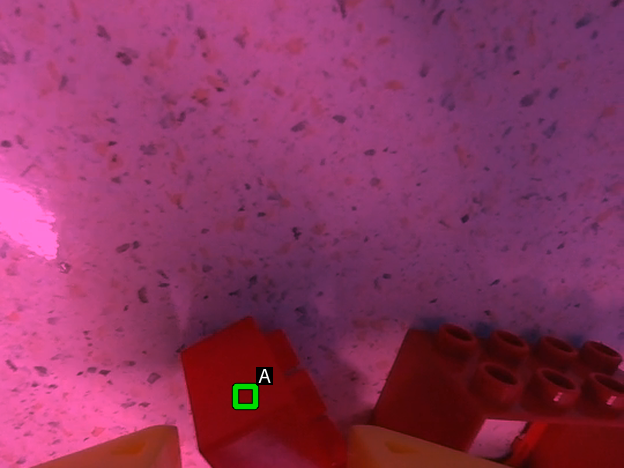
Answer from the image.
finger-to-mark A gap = 0.015 m
